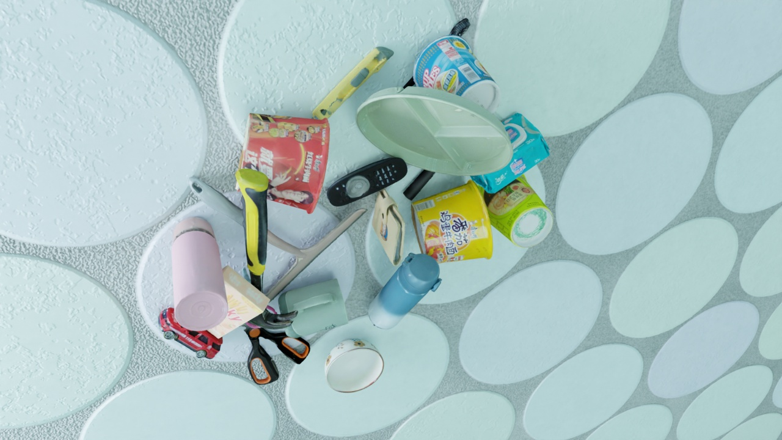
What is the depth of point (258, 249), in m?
0.796
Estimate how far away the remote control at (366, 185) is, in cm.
89.6
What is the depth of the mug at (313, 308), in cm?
94.8
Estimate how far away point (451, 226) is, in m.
0.883
